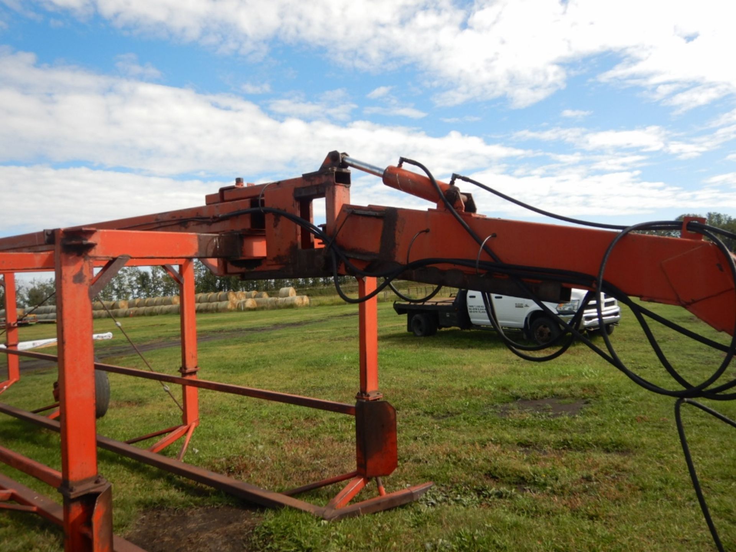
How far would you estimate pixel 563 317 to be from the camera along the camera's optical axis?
42.5 ft

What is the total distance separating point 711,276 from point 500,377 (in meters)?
7.78

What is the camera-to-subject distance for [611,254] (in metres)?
2.56

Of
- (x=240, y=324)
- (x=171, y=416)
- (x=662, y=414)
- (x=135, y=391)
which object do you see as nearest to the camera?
(x=662, y=414)

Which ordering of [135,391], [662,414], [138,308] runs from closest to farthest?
[662,414] < [135,391] < [138,308]

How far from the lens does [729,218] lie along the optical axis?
6047 centimetres

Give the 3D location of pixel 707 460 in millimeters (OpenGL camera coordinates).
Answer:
(3214, -1745, -5449)

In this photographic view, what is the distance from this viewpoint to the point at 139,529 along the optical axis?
4.70 m

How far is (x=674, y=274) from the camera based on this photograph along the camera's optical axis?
94.0 inches

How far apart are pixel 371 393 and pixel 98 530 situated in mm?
2161

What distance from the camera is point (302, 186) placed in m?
3.84

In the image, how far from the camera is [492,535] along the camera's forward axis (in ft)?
13.5

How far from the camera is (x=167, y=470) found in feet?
19.1

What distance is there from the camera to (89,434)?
10.6ft

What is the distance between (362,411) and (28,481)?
3900 mm

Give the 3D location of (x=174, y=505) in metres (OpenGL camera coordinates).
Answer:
(-1.73, -2.05, -5.16)

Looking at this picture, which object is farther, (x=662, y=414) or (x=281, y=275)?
(x=662, y=414)

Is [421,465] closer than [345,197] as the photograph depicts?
No

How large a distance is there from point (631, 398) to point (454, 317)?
805 cm

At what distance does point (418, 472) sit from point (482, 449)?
0.94 meters

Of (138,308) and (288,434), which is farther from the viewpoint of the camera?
(138,308)

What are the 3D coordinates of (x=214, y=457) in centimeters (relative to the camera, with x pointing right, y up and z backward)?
(-168, -199, -631)

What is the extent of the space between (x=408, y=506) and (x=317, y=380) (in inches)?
237
